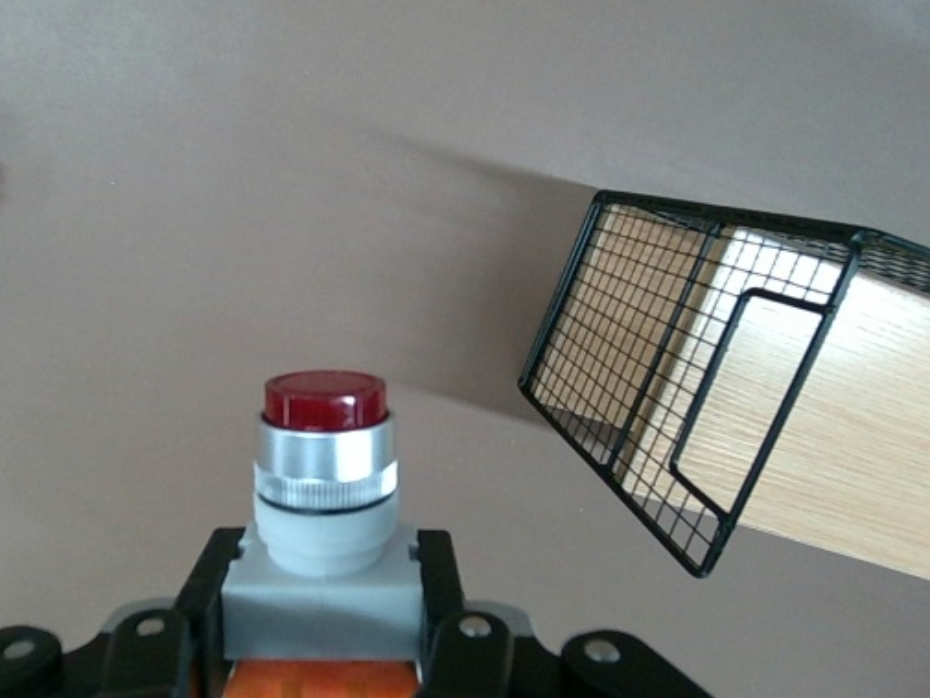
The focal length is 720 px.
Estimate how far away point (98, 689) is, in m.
0.096
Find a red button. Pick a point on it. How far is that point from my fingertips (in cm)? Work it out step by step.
Where the fingertips would meet: at (329, 594), depth ≈ 16.4 cm
Red button: at (304, 400), depth ≈ 13.0 cm
Forward = object depth − fingertip depth = 13.0 − 16.4 = -3.4 cm
Right of the fingertips ≈ -0.2 cm
Down from the fingertips ≈ -4.8 cm
Total distance = √(forward² + right² + down²) = √((-3.4)² + (-0.2)² + (-4.8)²) = 5.9 cm
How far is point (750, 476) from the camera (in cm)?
29.0
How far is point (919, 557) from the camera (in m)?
0.419
